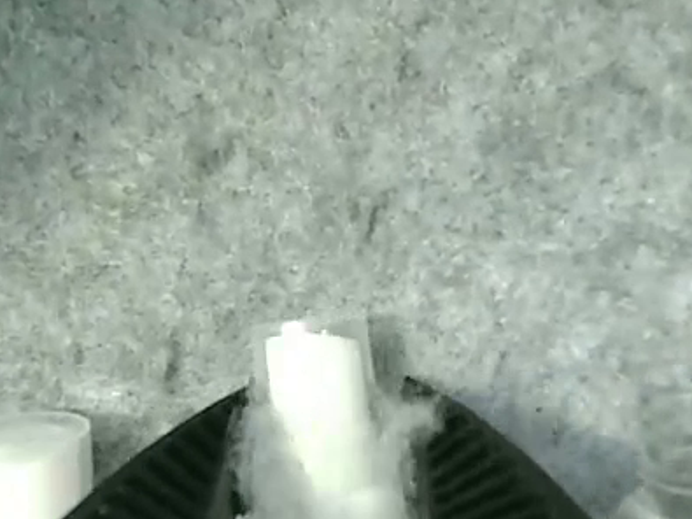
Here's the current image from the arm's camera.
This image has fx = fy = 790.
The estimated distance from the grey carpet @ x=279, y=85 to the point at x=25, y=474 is 71 mm.
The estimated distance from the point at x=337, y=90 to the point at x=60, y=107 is 46 mm.
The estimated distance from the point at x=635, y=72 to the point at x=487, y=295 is 39 mm.
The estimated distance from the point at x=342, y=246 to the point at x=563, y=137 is 37 mm.
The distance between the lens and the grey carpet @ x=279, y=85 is 126 mm.
